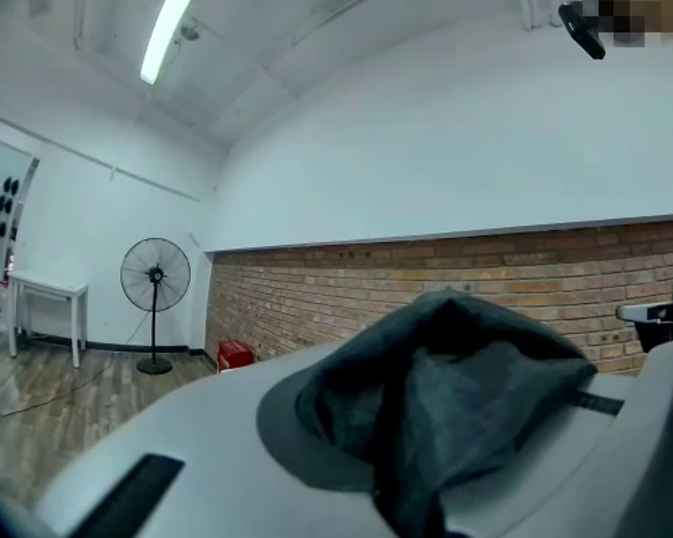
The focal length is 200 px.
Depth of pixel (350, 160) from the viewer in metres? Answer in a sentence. Pixel (350, 160) sits about 1.134 metres away.
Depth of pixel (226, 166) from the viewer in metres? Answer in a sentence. Pixel (226, 166) sits about 2.697 metres away.
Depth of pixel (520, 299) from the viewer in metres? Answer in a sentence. Pixel (520, 299) sits about 0.637 metres away.
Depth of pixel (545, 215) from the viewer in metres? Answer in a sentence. Pixel (545, 215) sits about 0.498 metres away.
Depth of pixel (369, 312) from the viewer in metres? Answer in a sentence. Pixel (369, 312) sits about 1.086 metres away.
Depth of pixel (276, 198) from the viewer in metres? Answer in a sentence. Pixel (276, 198) sits about 1.583 metres away.
